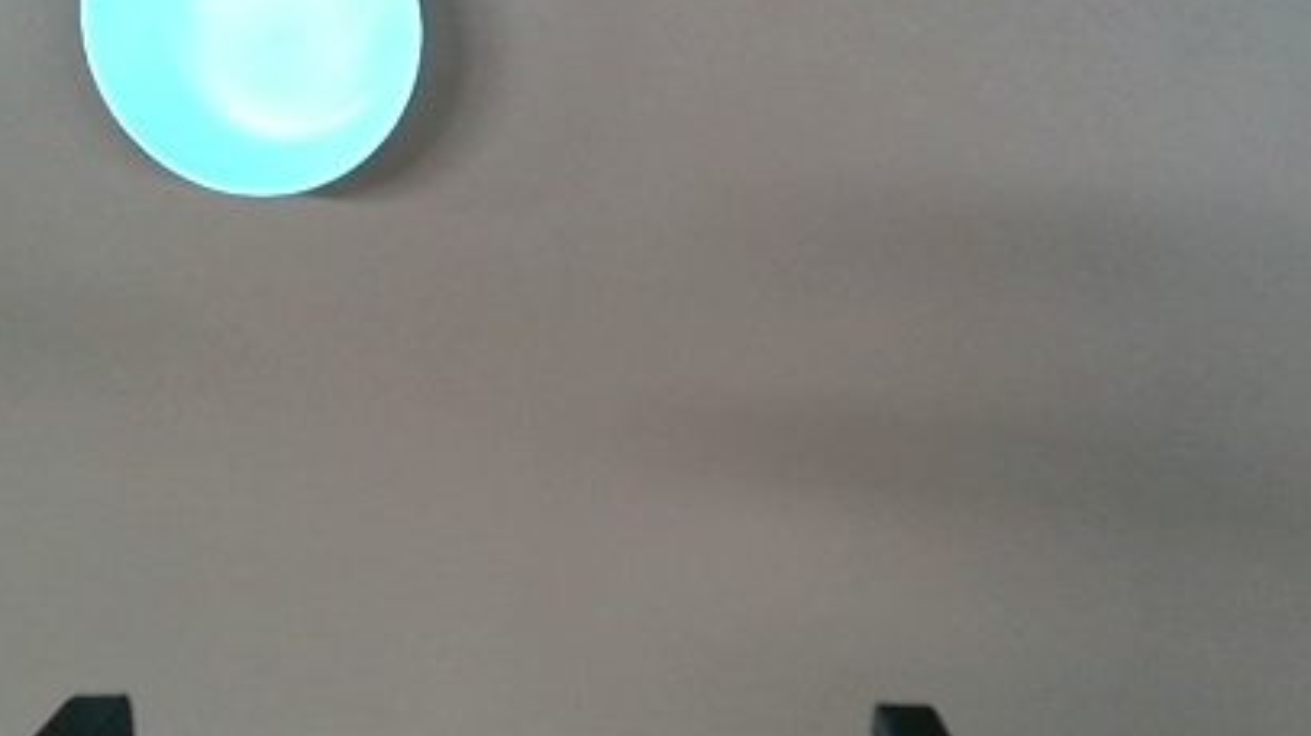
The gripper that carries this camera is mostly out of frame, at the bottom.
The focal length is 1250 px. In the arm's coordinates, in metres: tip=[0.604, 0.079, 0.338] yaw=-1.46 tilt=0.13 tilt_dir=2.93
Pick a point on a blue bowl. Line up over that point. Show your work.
Blue bowl: at (256, 20)
Spot straight below the gripper: (597, 227)
Offset right in the picture ≈ -0.127 m
Offset up in the picture ≈ 0.081 m
Picture right, in the arm's axes = (cos(yaw), sin(yaw)) = (cos(-1.46), sin(-1.46)) = (0.111, -0.994)
Picture up, in the arm's axes = (-sin(yaw), cos(yaw)) = (0.994, 0.111)
Move = offset right × picture right + offset up × picture up = -0.127 × (0.111, -0.994) + 0.081 × (0.994, 0.111) = (0.066, 0.135) m
Goal = tip + move = (0.604, 0.079) + (0.066, 0.135) = (0.670, 0.214) m
Distance to move = √(0.066² + 0.135²) = 0.150 m
Already lined up (within 0.02 m)? 0.150 ≥ 0.02, so no
